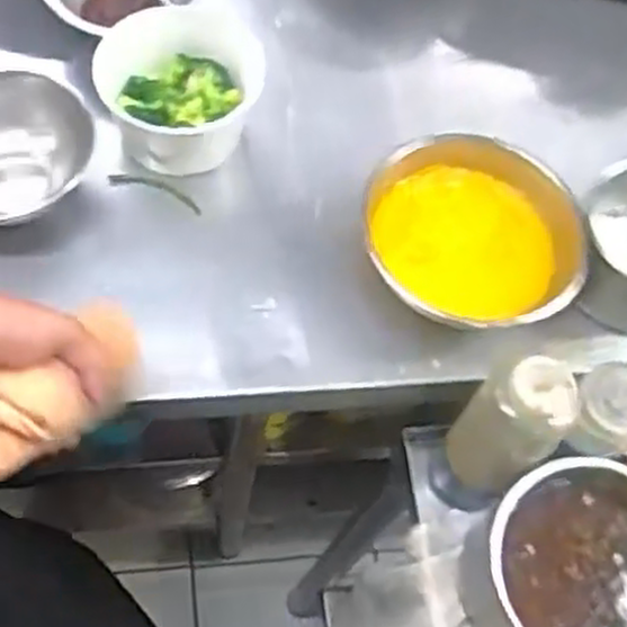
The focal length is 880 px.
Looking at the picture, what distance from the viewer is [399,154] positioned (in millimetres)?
733

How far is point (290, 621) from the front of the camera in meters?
1.449

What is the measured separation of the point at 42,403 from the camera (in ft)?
1.690

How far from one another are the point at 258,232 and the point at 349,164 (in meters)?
0.128

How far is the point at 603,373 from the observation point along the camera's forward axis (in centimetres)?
64.2

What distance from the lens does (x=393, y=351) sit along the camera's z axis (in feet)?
2.339

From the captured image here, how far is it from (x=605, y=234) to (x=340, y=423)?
343 mm

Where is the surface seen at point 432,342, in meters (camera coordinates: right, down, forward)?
(0.093, 0.023, 0.714)

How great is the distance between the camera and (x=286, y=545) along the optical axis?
4.924 ft

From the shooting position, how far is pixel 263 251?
74.2 centimetres

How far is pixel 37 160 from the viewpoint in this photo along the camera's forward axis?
73.1cm

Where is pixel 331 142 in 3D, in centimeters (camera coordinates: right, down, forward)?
(1.6, -16.2, 83.1)

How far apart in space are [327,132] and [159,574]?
0.919 meters

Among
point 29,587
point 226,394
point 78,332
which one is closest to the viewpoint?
point 78,332

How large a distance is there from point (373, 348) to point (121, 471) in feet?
1.413

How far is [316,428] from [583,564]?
347 mm

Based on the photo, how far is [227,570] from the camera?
4.865 feet

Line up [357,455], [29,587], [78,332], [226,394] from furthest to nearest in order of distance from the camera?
[357,455] → [29,587] → [226,394] → [78,332]

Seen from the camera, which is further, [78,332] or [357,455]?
[357,455]

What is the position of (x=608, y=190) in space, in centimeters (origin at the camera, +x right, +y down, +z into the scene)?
(23.9, -10.1, 74.5)

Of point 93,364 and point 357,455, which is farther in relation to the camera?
point 357,455

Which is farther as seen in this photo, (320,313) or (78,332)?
(320,313)

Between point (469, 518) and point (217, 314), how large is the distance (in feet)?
0.874
